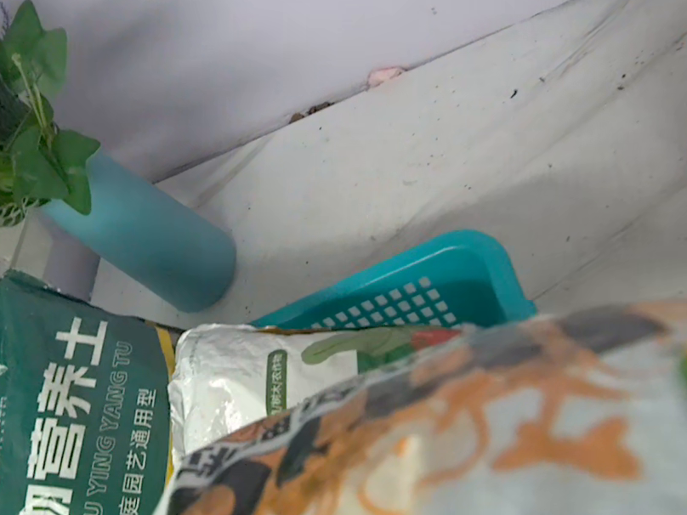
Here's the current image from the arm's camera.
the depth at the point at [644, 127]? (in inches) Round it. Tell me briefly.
The z-distance from the camera to the point at [644, 127] is 19 inches.
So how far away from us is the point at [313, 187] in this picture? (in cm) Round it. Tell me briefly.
Measured from the camera, the point at [313, 187] is 63 centimetres away.
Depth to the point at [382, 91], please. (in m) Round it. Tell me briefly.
Looking through the camera, the point at [382, 91] is about 0.64 metres away.
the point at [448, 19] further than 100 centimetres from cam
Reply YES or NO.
NO
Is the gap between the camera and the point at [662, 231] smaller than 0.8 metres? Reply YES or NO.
YES
